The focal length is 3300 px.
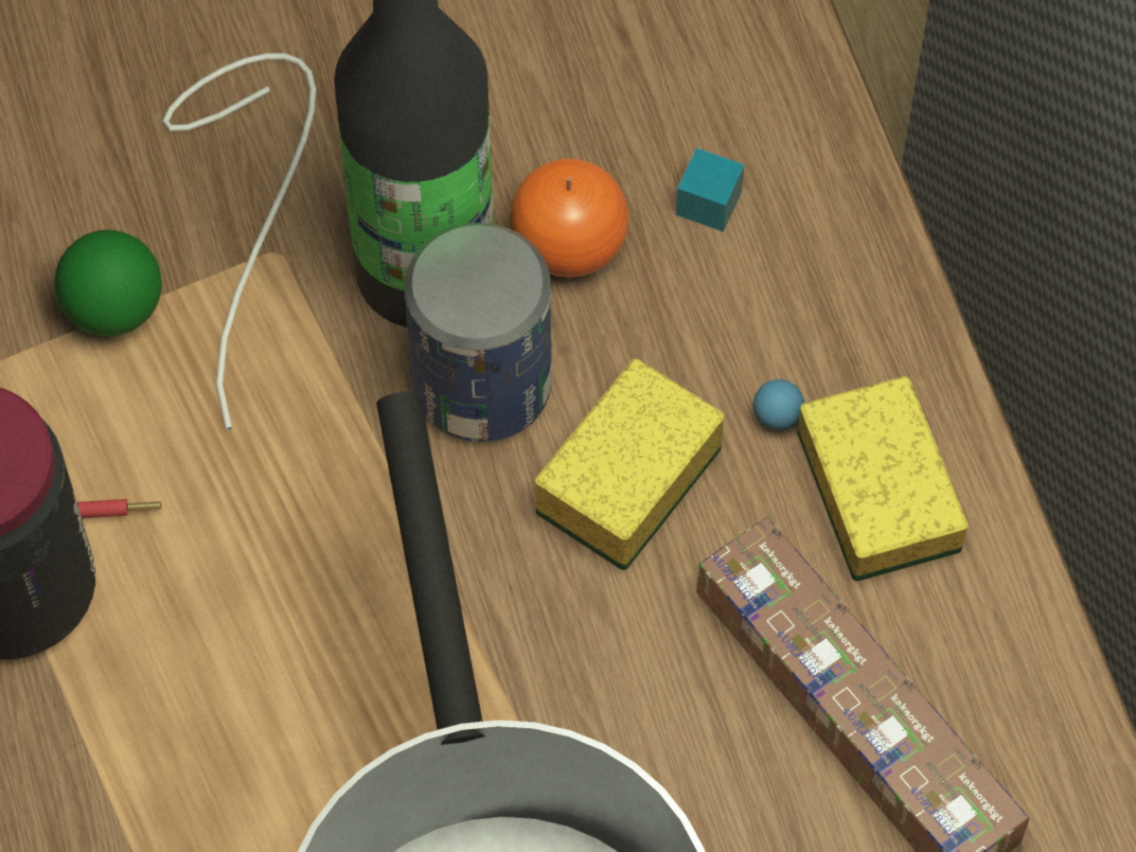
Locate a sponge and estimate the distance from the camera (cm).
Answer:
[881,478], 170.2 cm

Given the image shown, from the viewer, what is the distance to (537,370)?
5.586 ft

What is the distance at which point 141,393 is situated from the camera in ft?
5.773

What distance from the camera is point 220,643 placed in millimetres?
1693

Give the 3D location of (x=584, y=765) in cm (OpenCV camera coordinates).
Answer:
(0.8, 16.1, 156.7)

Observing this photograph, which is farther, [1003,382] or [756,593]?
[1003,382]

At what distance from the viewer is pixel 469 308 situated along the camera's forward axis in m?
1.658

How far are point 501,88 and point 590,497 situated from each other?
28.2 cm

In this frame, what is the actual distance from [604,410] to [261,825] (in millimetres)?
276

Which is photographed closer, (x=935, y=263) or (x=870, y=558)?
(x=870, y=558)

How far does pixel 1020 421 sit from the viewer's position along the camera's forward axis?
237.3 centimetres

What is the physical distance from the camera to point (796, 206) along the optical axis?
181.4cm

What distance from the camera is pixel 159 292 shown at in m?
1.756

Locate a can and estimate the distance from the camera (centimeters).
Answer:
(479, 331), 165.1 centimeters

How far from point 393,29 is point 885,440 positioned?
1.138 feet

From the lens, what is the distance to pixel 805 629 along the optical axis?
165.7 cm

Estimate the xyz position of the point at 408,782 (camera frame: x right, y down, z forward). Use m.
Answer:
(-0.076, 0.170, 1.576)

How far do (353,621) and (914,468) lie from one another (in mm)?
300

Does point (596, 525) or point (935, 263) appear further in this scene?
point (935, 263)
